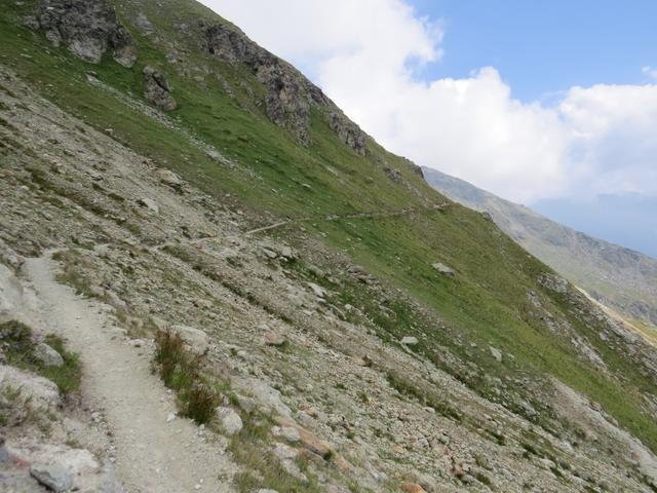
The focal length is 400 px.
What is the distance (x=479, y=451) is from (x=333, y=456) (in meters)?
13.9

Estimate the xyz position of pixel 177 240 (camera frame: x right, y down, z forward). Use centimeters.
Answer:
(-1169, -44, 3108)

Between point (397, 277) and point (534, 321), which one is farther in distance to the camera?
point (534, 321)

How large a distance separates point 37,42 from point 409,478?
75.1 metres

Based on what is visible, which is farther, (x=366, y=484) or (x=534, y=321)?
(x=534, y=321)

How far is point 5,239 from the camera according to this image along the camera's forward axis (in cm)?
1847

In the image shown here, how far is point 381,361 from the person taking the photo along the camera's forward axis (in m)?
29.2

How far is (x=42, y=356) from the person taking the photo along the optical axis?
36.6 feet

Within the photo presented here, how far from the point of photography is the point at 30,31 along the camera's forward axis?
201ft

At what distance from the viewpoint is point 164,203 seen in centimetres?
3653

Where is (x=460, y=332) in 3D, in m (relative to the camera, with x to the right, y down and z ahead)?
(14.22, 9.24, 43.41)

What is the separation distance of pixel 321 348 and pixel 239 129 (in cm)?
5554

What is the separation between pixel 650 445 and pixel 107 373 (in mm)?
55847

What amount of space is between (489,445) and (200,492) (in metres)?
21.8

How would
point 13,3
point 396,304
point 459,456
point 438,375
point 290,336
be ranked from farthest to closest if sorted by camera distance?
1. point 13,3
2. point 396,304
3. point 438,375
4. point 290,336
5. point 459,456

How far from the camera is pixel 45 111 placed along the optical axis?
3975 centimetres

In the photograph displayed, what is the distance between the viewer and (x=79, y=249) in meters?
21.3

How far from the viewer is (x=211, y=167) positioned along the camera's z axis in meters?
52.5

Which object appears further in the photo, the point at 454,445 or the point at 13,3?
the point at 13,3

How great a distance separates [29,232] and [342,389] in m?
17.8

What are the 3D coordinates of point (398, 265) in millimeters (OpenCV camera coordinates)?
(9498, 2565, 54375)

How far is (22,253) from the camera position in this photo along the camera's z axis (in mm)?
18109

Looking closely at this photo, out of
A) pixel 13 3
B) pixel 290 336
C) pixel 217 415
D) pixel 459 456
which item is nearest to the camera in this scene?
pixel 217 415
